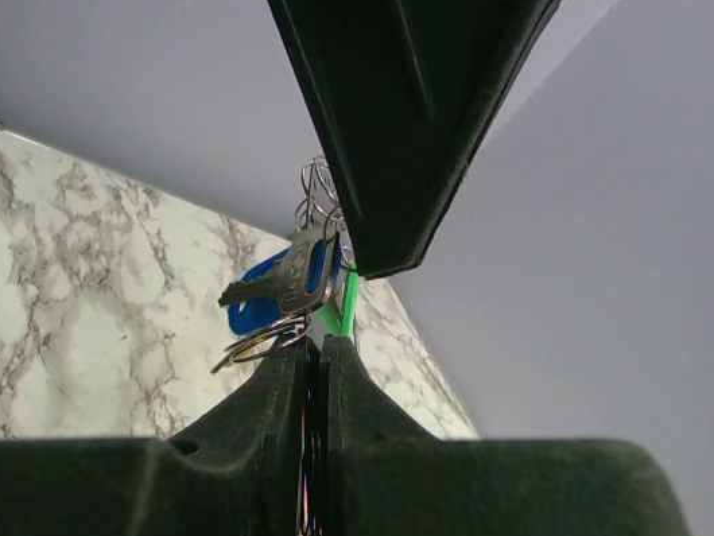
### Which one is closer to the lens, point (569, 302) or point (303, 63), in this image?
Point (303, 63).

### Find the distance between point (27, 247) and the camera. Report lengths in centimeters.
46.6 centimetres.

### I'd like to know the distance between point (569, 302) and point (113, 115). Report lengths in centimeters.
66.5 centimetres.

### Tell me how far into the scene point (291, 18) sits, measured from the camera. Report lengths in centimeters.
10.8 centimetres.

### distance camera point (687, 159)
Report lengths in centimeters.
70.5 centimetres.

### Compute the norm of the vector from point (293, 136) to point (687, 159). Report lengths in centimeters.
53.6 centimetres.

